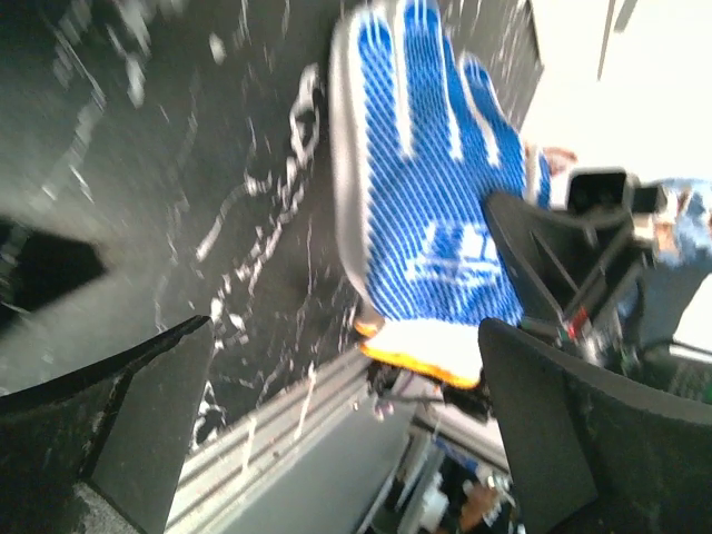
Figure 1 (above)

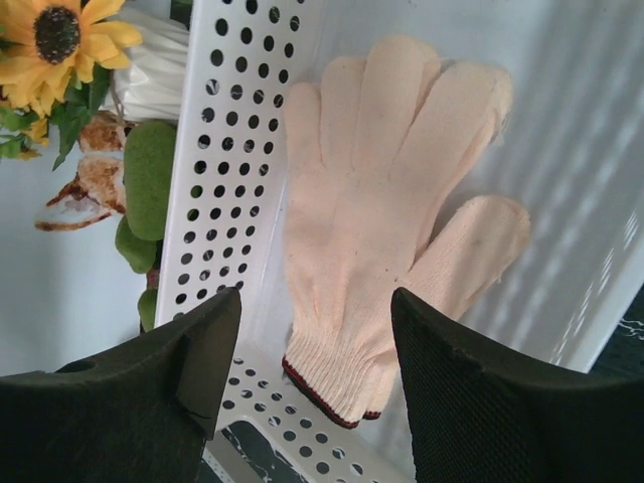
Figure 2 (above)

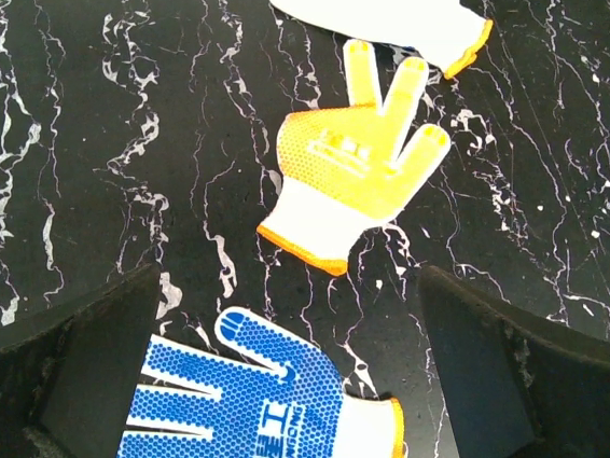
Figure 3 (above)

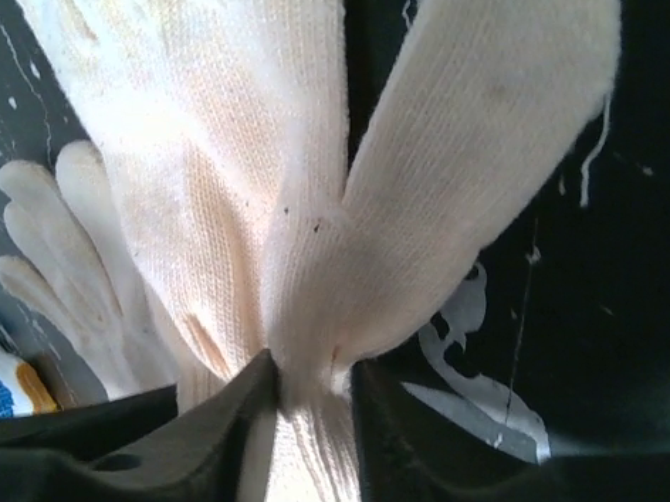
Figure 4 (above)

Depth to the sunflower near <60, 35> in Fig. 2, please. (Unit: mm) 244
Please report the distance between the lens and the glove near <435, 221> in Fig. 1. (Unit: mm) 214
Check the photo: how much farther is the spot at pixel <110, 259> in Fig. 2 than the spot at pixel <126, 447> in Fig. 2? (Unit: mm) 354
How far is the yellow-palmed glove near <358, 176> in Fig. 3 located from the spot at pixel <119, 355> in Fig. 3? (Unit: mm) 260
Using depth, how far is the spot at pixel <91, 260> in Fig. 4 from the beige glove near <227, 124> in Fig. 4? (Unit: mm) 111
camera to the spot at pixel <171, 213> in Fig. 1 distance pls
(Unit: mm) 159
